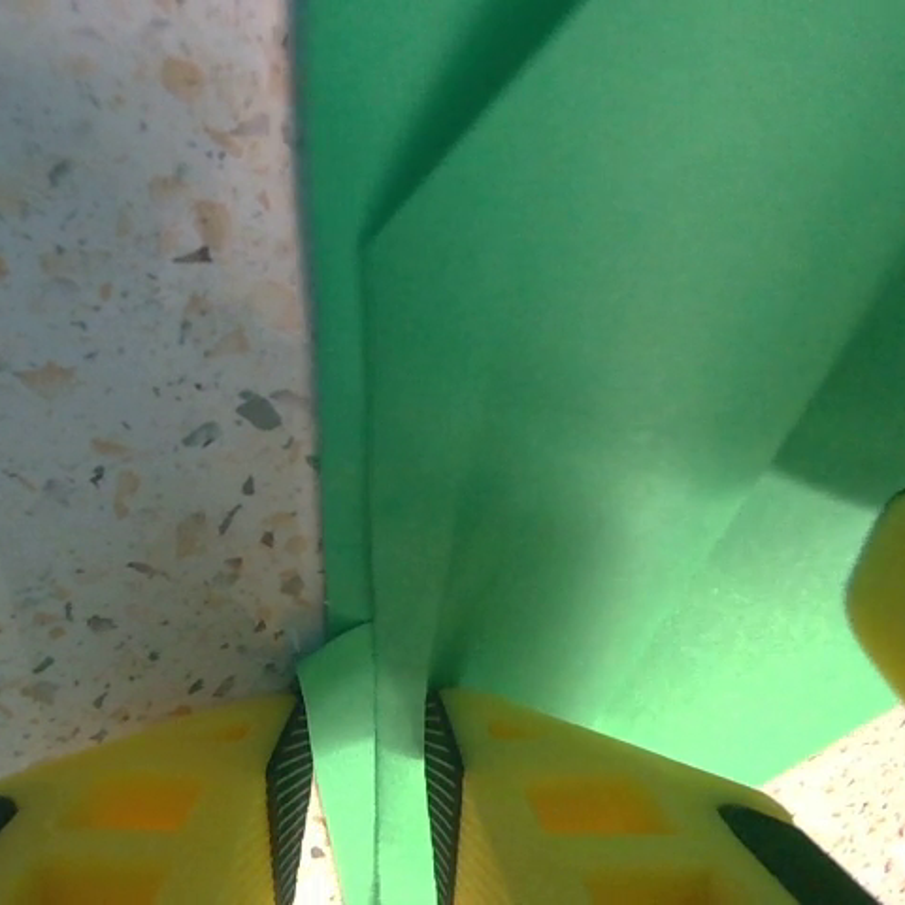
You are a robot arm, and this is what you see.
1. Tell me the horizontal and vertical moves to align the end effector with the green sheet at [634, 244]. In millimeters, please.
28 to the right; 57 up
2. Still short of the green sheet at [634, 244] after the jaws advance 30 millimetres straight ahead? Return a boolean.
False
